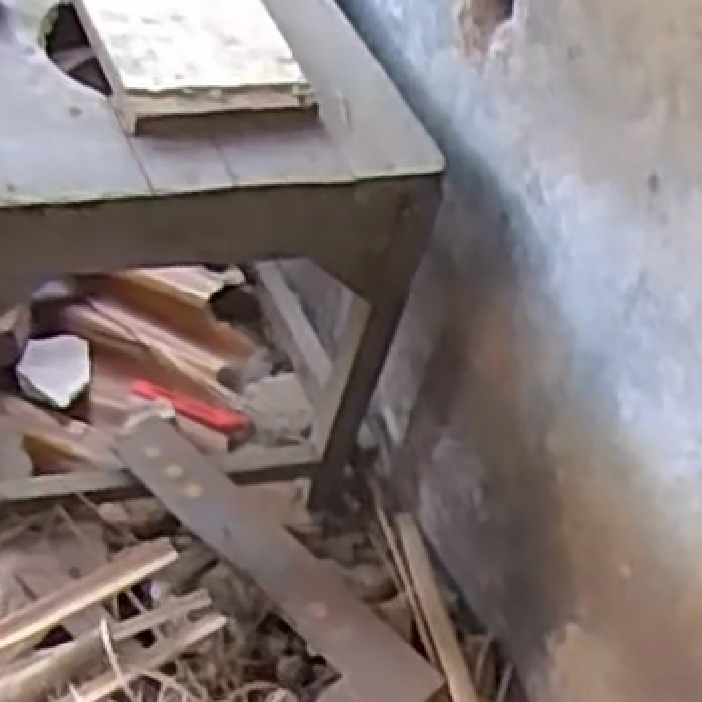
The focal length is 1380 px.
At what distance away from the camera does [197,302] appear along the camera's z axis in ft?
4.851

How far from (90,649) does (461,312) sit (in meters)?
0.447

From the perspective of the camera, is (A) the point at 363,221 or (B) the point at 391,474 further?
(B) the point at 391,474

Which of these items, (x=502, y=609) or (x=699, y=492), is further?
(x=502, y=609)

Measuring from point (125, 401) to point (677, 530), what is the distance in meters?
0.662

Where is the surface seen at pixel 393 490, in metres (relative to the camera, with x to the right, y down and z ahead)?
(0.042, 0.140, 1.390)

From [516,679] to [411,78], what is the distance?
54.1 cm

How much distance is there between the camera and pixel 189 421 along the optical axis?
1.432 metres

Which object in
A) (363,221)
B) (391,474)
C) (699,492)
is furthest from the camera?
(391,474)

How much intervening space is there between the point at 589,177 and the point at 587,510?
0.858 ft

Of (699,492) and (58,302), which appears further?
(58,302)

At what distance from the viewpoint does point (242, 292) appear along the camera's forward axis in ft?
5.281

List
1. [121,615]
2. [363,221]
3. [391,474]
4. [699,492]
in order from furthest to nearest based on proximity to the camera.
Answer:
[391,474] → [121,615] → [363,221] → [699,492]

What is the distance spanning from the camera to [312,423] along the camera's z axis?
4.649 ft

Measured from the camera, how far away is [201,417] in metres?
1.438

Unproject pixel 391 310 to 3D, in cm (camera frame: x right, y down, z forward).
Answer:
(3.4, -3.4, 116.8)

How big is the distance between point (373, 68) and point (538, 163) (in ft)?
0.625

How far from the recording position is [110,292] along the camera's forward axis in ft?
4.960

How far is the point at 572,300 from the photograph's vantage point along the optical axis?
109.0 cm

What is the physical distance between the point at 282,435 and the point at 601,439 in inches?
17.13

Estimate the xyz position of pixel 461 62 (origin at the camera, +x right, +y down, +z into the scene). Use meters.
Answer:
(0.089, -0.237, 1.158)

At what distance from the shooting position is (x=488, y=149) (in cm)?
114.5

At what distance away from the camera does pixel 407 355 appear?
1.337 metres
